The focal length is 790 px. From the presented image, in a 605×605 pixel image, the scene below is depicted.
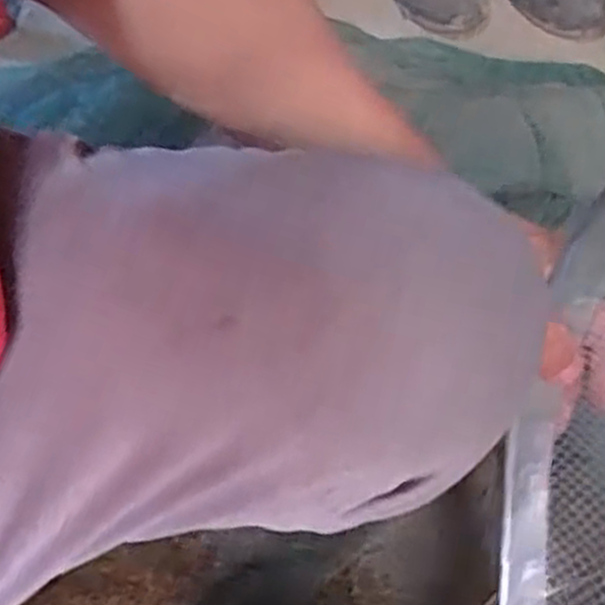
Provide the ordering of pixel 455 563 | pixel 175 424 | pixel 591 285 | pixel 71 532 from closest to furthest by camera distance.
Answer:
pixel 175 424 < pixel 71 532 < pixel 591 285 < pixel 455 563

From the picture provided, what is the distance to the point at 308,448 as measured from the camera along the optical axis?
255 mm

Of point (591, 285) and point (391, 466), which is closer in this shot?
point (391, 466)

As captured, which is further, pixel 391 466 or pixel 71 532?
pixel 71 532

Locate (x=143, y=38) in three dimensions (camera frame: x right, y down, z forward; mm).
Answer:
(-69, -116, 347)

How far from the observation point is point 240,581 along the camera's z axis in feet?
2.24

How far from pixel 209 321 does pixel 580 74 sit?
61.6 centimetres

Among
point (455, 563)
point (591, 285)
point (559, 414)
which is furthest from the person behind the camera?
point (455, 563)

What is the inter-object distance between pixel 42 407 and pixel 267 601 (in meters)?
0.43

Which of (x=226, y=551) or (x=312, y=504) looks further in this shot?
(x=226, y=551)

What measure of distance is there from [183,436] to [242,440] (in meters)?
0.02

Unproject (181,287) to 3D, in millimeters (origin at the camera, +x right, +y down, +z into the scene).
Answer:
(-38, -6, 265)

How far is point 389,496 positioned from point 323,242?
10.7cm

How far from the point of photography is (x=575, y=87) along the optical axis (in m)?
0.75

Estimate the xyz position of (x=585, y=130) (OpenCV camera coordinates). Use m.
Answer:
(0.288, -0.174, 0.765)

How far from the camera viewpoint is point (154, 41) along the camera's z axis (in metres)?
0.35

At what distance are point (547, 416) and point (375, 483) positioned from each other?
18.0 cm

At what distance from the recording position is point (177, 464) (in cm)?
27.5

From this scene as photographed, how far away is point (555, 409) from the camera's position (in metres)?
0.43

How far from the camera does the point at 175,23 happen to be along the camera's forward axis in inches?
13.44

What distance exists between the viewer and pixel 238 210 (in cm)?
27.4

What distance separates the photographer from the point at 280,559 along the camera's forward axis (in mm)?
680

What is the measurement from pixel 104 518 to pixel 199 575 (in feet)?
1.34
